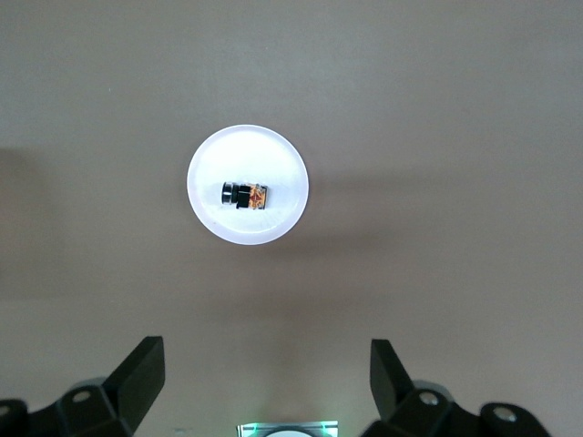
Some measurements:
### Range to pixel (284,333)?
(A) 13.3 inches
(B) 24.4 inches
B

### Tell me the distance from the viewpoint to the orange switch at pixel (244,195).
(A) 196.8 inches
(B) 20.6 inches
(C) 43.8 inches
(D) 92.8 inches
B

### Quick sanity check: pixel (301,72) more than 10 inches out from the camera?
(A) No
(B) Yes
B

